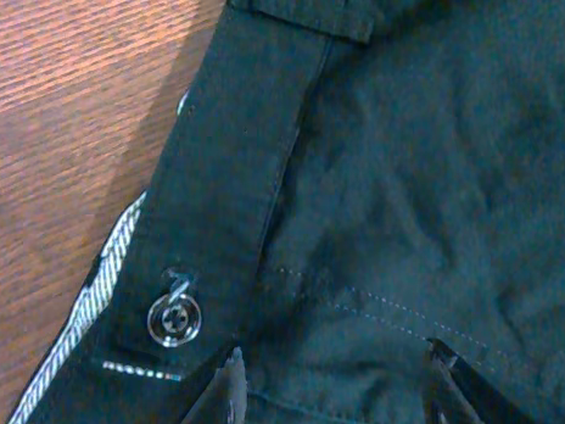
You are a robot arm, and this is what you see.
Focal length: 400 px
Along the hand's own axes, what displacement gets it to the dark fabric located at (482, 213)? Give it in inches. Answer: right by 2.3, up by 0.2, forward by 2.8
